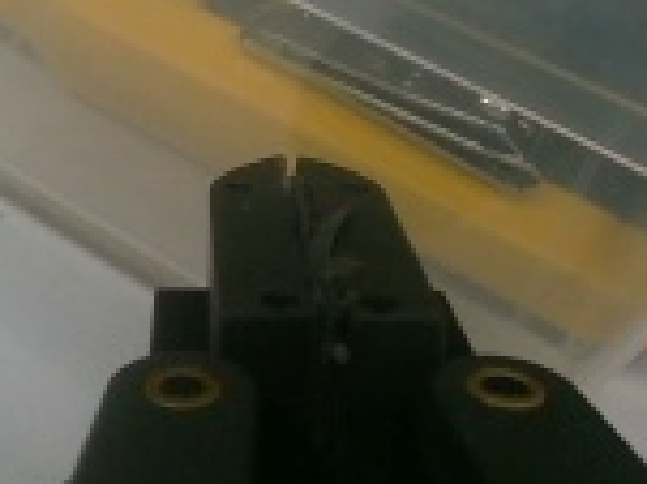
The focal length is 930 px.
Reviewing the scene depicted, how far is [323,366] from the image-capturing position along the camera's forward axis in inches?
3.04

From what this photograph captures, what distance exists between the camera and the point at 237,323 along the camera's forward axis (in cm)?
7.7

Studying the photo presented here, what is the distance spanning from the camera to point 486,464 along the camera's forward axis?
0.212 ft

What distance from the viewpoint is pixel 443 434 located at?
0.070 metres

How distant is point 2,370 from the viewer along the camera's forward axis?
0.148m

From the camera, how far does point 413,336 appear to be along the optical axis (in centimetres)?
7.7

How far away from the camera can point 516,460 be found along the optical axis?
0.215ft

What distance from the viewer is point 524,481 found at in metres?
0.063
